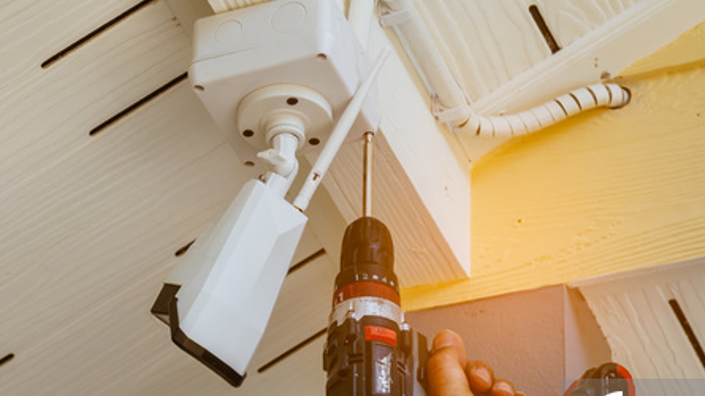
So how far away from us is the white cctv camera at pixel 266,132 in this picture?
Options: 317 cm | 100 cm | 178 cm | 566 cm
100 cm
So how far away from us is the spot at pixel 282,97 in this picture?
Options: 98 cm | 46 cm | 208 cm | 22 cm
98 cm
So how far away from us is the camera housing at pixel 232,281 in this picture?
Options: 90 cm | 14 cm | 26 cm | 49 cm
90 cm
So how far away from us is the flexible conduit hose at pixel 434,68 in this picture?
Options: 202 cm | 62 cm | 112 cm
112 cm
